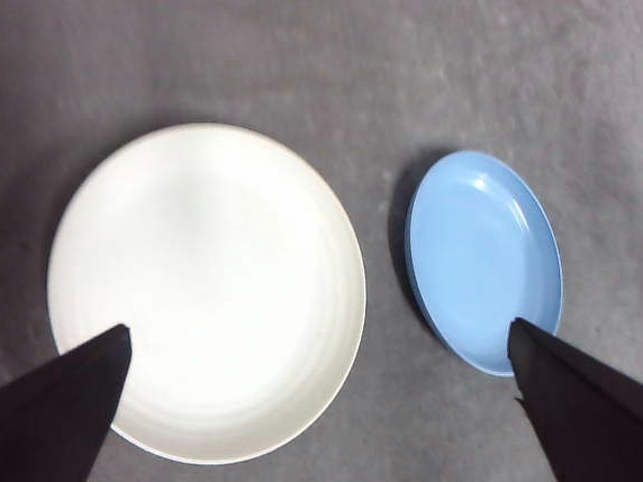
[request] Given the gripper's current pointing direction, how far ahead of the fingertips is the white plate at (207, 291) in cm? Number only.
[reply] 18.4
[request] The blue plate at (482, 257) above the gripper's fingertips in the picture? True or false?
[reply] True
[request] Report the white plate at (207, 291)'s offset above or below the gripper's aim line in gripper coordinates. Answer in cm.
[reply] down by 9.1
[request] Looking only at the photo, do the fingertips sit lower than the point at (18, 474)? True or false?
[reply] False
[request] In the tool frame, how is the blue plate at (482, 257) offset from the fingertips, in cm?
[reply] right by 14.9, down by 13.6 and forward by 32.8
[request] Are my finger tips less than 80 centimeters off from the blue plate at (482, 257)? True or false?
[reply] True
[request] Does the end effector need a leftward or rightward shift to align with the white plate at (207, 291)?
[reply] left
